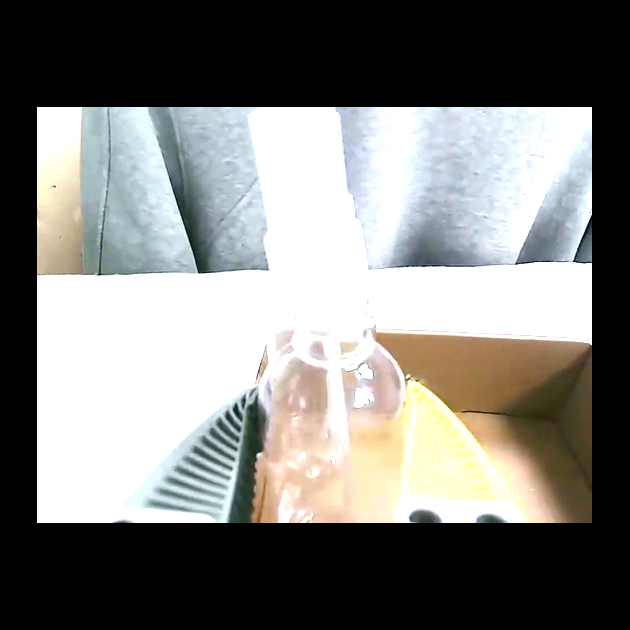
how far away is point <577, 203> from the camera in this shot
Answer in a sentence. Point <577, 203> sits about 38.8 cm away.
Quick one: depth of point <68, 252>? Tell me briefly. Somewhere near 106.3 cm.
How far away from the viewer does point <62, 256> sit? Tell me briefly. Roughly 105.3 cm from the viewpoint.
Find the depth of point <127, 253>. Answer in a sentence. That's 39.6 cm.
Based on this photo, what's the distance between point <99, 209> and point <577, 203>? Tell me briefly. Roughly 46.5 cm in a straight line.
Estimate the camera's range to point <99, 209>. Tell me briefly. 37.4 cm.
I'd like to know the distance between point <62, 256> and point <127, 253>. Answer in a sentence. I'd say 82.4 cm.
